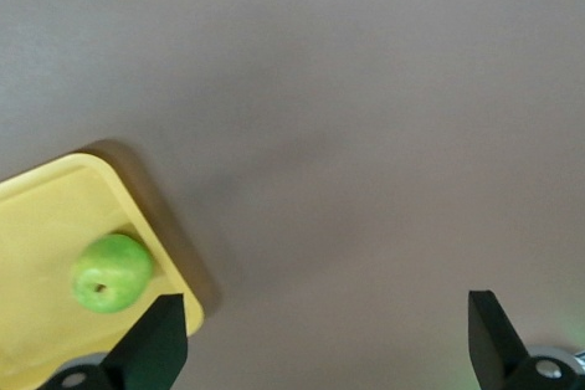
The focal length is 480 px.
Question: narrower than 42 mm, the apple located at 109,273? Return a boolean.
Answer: False

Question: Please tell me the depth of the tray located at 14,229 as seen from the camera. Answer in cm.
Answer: Close to 55.2 cm.

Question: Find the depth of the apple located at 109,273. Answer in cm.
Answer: I'd say 50.7 cm.

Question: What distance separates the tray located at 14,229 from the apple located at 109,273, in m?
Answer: I get 0.148 m.

